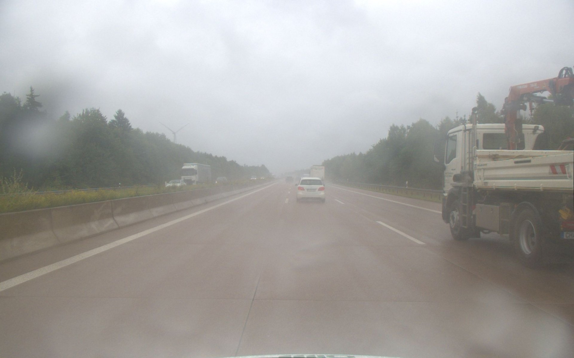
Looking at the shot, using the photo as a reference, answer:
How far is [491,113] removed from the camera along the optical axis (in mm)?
11151

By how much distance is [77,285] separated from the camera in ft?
21.9

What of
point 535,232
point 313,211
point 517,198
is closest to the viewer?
point 535,232

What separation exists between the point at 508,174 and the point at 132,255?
7440mm

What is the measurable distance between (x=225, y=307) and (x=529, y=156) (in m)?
7.22

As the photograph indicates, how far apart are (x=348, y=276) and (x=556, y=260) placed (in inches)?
116

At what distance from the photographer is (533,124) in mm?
9231

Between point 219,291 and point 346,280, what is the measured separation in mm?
1921

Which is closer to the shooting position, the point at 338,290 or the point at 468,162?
the point at 338,290

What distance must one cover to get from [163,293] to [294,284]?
1.82 meters

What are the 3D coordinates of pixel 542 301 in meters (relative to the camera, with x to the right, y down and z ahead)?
(3.18, 1.52, 6.11)

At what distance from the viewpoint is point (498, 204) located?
1004 centimetres

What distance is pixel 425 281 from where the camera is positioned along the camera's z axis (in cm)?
717

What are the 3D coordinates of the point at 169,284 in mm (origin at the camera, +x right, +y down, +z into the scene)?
(-1719, 1450, 6769)

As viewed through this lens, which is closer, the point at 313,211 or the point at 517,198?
the point at 517,198

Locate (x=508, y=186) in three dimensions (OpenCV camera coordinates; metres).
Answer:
(4.17, 0.19, 9.29)

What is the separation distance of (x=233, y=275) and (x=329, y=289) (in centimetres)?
178

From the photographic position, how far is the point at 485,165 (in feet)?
36.2

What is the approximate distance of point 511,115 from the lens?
11.1m

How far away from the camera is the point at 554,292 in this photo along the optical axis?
21.3 ft

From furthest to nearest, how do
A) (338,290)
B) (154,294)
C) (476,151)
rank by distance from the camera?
(476,151), (338,290), (154,294)

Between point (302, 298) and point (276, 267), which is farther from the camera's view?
point (276, 267)

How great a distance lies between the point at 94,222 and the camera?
40.5 feet
